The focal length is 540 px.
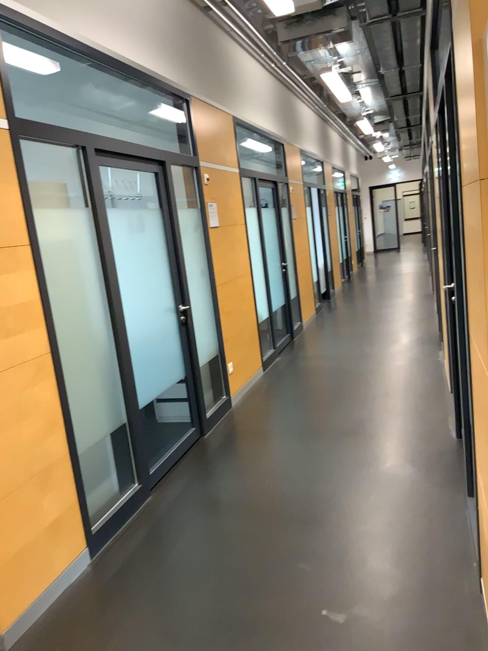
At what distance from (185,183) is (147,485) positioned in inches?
89.2

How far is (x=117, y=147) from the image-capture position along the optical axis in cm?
319

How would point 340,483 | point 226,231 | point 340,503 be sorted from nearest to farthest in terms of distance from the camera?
point 340,503, point 340,483, point 226,231

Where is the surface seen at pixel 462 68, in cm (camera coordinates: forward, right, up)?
(152, 62, 70)

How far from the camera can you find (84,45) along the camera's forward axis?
2939 millimetres

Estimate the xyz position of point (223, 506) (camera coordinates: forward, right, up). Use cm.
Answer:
(304, -11, -105)

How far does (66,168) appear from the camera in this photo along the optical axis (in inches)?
114

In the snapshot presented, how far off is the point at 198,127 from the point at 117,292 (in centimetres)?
212

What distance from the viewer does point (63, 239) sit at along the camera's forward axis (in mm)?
2758

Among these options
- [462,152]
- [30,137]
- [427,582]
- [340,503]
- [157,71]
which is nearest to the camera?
[462,152]

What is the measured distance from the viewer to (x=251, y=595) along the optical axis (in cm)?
228

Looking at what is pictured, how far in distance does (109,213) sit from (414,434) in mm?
2437

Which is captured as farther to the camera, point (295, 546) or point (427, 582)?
point (295, 546)

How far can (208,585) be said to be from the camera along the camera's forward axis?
2.38m

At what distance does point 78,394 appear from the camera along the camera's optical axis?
279cm

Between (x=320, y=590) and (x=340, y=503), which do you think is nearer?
(x=320, y=590)

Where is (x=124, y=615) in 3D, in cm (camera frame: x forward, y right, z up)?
(225, -49, -124)

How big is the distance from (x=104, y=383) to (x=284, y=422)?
5.45 ft

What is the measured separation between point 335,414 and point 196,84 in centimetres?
292

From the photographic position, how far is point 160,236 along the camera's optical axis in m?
3.78

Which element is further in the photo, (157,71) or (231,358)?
(231,358)

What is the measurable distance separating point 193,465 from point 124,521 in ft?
2.40

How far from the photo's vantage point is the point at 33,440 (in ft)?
7.77
